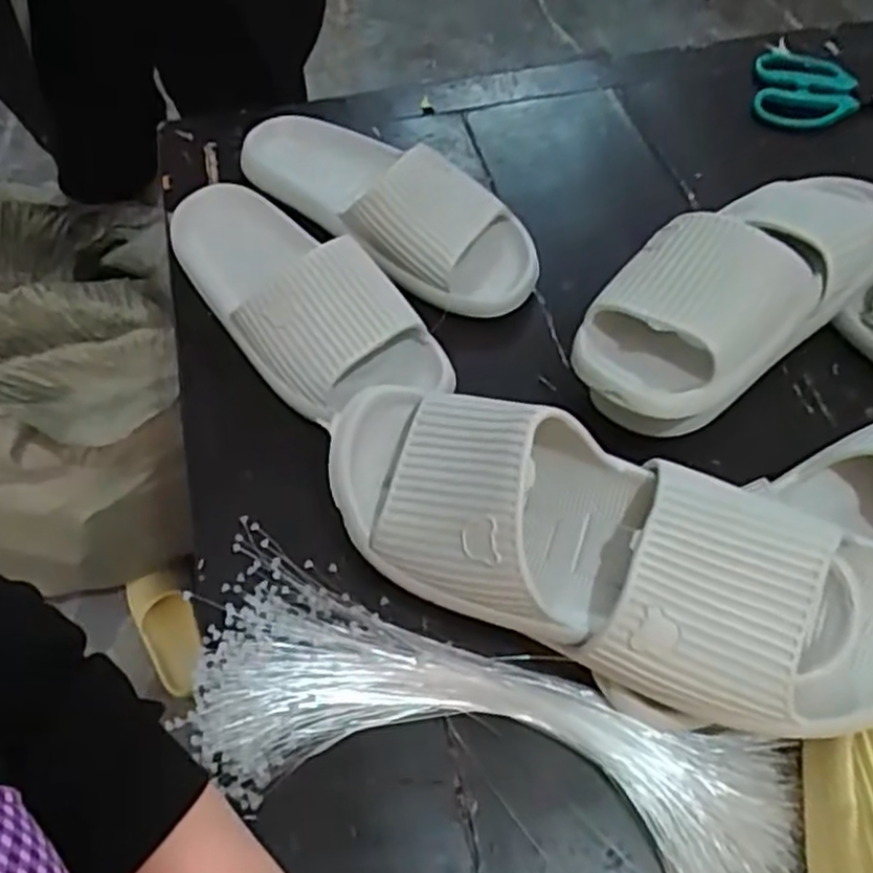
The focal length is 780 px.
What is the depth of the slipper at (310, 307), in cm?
54.7
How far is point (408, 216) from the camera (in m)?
0.558
